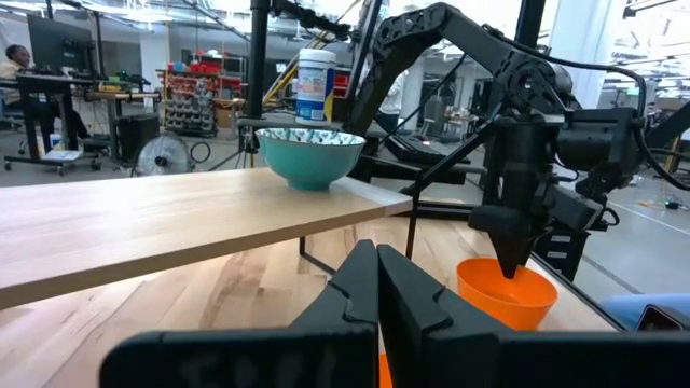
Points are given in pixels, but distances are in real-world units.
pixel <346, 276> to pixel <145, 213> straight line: 23.4 centimetres.
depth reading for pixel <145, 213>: 25.9 centimetres.
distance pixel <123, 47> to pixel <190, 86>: 86.0 centimetres.
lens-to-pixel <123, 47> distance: 364.8 centimetres.
